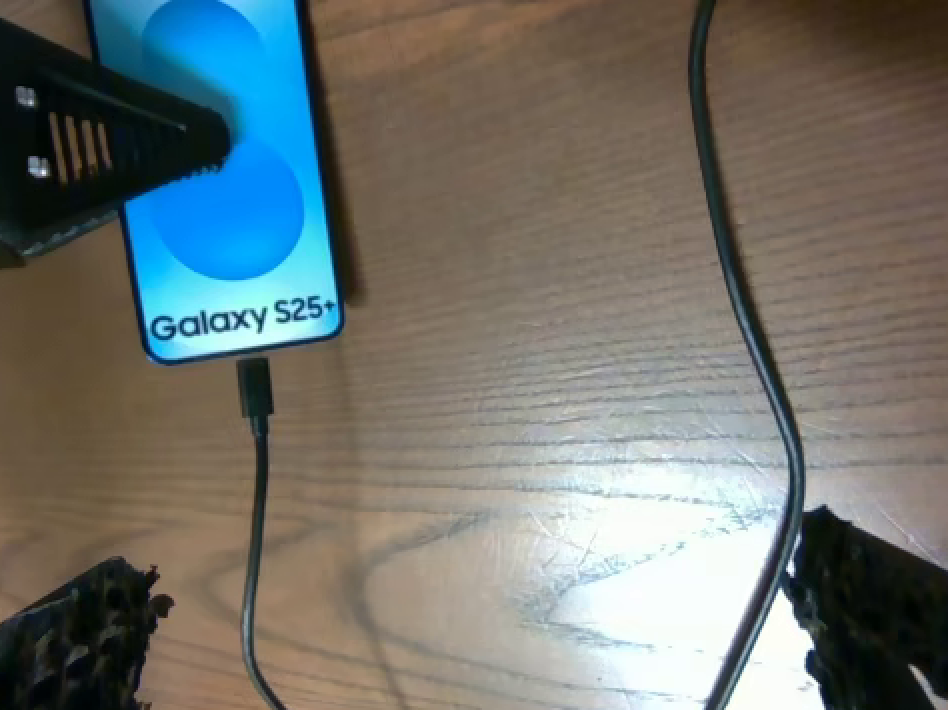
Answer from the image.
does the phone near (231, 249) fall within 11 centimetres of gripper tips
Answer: no
